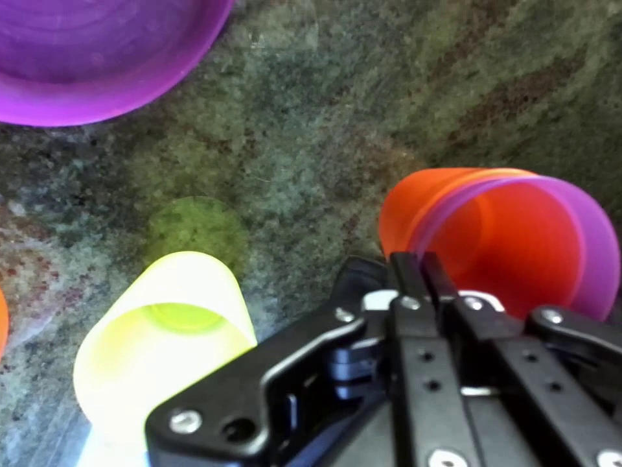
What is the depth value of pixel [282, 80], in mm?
around 253 millimetres
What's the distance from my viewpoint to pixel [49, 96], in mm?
around 231 millimetres
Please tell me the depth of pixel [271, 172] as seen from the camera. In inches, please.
around 10.5 inches
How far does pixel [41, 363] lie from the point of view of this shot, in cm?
around 28.2 centimetres
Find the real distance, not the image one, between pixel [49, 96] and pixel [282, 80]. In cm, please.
around 11.3 centimetres
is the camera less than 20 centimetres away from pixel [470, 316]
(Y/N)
Y
